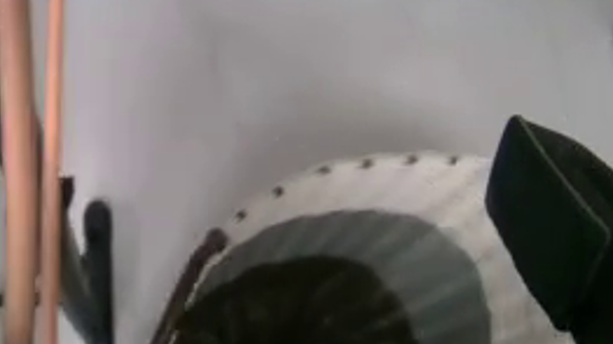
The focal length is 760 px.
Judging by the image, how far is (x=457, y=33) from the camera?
125.2 cm

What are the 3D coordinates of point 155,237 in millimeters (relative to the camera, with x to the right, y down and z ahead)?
(-211, 91, 1041)

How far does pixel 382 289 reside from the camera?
3.133 ft

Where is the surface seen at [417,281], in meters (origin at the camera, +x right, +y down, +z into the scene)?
(0.119, 0.124, 0.904)

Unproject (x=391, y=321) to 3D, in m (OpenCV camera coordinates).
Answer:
(0.097, 0.181, 0.962)

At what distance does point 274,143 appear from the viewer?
1128mm

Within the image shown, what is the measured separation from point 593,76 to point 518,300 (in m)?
0.638

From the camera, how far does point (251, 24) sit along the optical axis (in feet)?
3.848

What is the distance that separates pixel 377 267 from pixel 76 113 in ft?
1.586

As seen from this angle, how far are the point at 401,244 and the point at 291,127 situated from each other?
0.344 metres

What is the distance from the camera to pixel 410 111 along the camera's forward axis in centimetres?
119.7

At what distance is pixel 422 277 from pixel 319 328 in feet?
0.677

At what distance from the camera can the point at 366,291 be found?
3.179ft

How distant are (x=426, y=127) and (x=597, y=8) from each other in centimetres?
36.7

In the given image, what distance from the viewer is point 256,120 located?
1130 mm

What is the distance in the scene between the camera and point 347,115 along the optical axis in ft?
3.833

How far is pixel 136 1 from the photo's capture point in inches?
44.94
